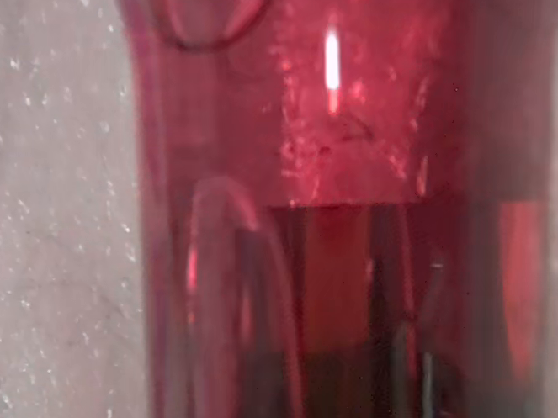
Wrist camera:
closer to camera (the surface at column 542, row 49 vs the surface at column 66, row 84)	The surface at column 542, row 49.
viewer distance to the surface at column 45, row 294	0.165 m.
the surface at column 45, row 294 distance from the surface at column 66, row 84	0.056 m.
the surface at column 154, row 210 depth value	0.136 m.
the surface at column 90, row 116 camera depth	0.149 m.
